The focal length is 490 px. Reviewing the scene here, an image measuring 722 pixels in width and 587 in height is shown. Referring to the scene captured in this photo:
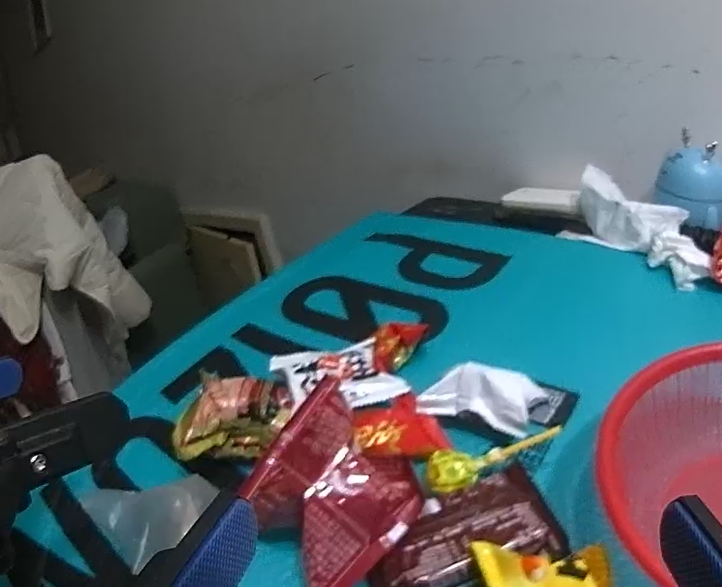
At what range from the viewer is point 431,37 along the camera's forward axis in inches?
23.11

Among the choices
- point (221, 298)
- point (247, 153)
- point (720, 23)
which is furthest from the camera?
point (221, 298)

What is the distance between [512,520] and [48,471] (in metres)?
0.20

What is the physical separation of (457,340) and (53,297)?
26.43 inches

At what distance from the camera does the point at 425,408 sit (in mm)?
291

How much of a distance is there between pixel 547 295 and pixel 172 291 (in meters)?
0.98

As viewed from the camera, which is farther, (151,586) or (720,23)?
(720,23)

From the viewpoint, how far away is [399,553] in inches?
8.11

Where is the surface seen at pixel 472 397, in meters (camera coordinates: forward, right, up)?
(0.282, 0.066, -0.062)

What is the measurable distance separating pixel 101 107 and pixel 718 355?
171.2cm

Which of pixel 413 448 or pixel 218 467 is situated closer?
pixel 413 448

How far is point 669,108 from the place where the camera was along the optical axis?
1.408 feet

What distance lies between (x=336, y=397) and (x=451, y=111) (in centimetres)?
48.6

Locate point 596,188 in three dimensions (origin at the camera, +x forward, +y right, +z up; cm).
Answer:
(46.4, 24.0, 11.6)

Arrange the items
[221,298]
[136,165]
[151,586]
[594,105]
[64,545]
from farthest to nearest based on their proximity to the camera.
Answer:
[136,165] → [221,298] → [594,105] → [64,545] → [151,586]

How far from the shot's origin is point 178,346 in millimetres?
447

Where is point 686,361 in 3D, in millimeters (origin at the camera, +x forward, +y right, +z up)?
(228, 180, -35)

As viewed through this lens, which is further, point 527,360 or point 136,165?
point 136,165

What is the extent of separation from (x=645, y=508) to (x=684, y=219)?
319mm

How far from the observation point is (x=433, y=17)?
57.1 cm

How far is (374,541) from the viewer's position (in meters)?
0.20

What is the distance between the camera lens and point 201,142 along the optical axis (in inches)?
41.99

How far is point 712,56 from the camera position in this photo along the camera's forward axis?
370 millimetres
